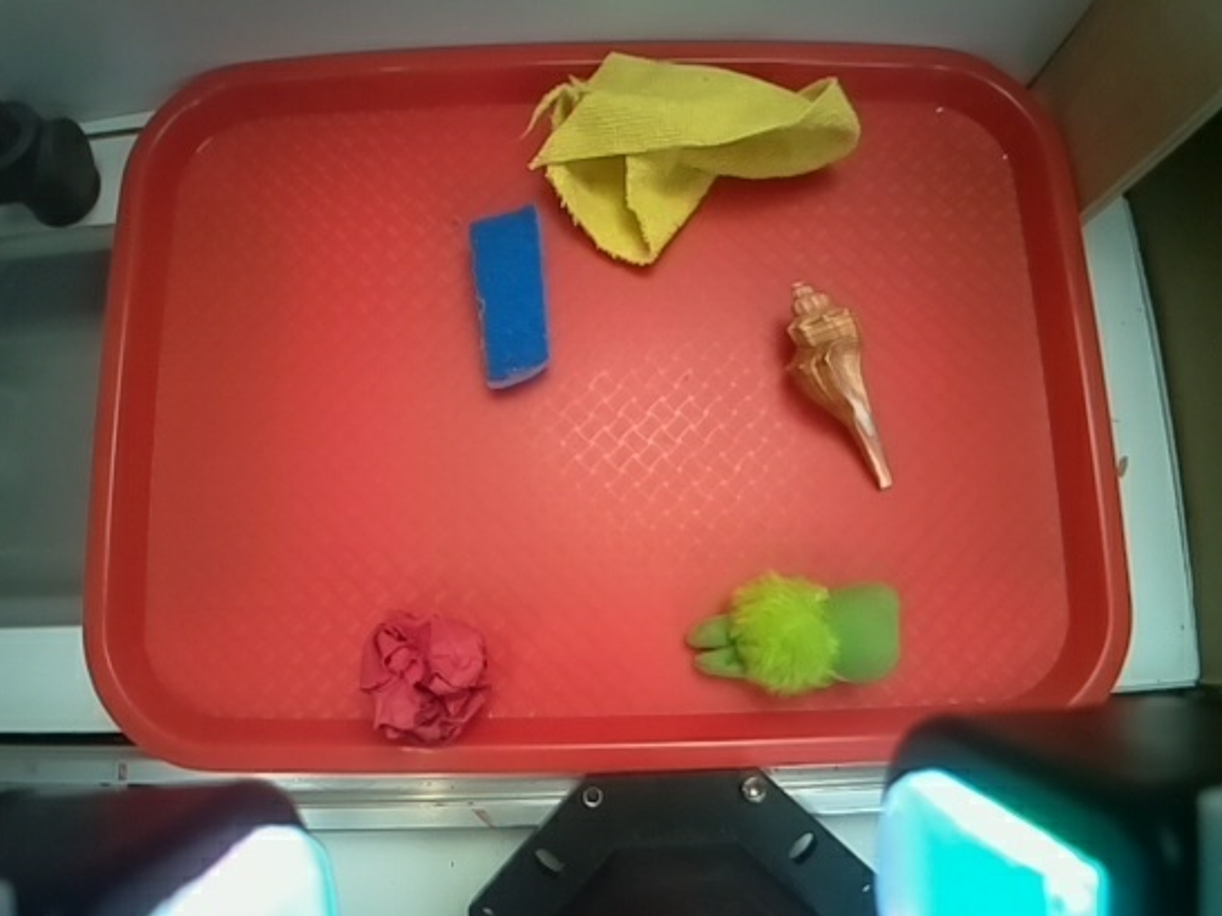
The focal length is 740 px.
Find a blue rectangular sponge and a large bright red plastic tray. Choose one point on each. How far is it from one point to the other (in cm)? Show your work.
Blue rectangular sponge: pixel (510, 298), depth ≈ 28.4 cm
Large bright red plastic tray: pixel (269, 117), depth ≈ 31.0 cm
Gap in the image plane ≈ 14.4 cm
Depth gap = 31.0 − 28.4 = 2.6 cm
Total distance = √(gap in the image plane² + depth gap²) = √(14.4² + 2.6²) = 14.6 cm
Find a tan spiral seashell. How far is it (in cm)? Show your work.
Location: (836, 380)
Opposite edges: (805, 394), (864, 381)
Apparent span = √((864 − 805)² + (394 − 381)²) = 60 px
Physical span ≈ 2.2 cm
Distance from the camera = focal length × physical span / apparent span = 740 × 2.2 / 60 = 27.1 cm
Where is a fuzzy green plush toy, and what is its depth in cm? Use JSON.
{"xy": [800, 633], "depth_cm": 25.7}
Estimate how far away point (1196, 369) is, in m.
0.299
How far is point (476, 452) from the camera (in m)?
0.295
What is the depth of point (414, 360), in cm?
29.9
